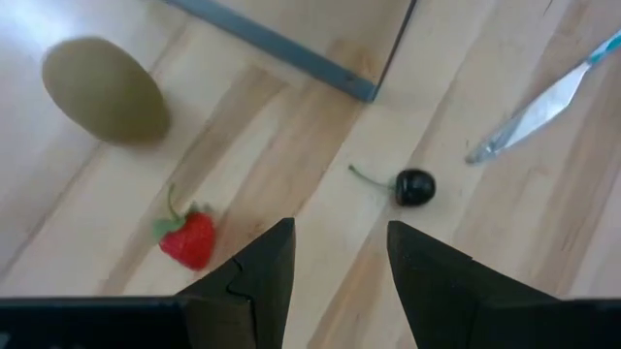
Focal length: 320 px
> How much do the fingers need to go left or right to get in line with the red strawberry at pixel <189, 238>, in millimetres?
left 79
> Side of the olive-green kiwi at pixel <105, 89> with respect to the end effector: left or right?
left
> From the tips of the fingers, how far is it to the small dark cherry at pixel <413, 186>, in millimetres? Leave out the unit.
93
> Along the line the hand is pointing, how far ahead of the fingertips does the red strawberry at pixel <189, 238> lie, in millimetres? Leave out the unit.
55
